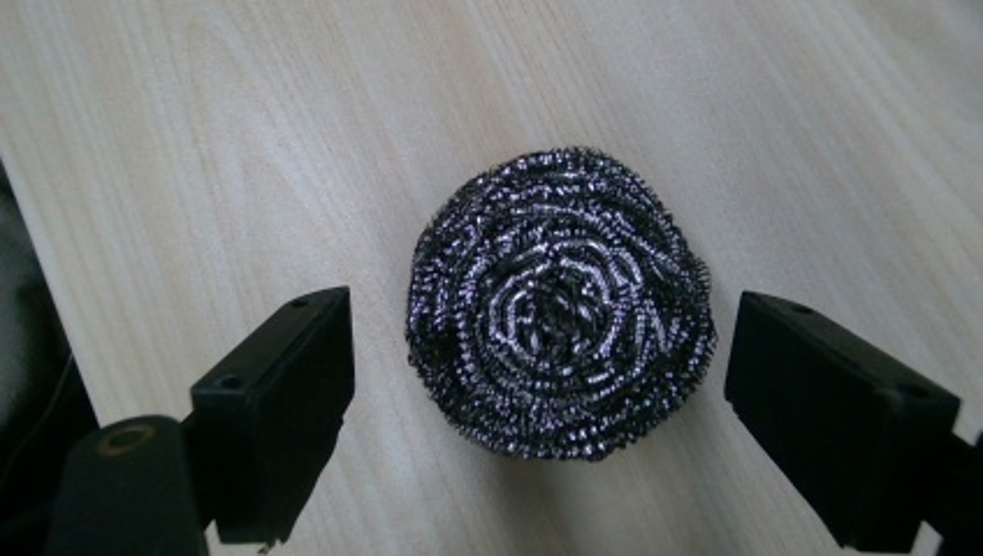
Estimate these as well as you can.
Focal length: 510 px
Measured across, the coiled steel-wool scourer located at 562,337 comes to 53 millimetres.
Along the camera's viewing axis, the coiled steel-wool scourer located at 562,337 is 86 millimetres out.
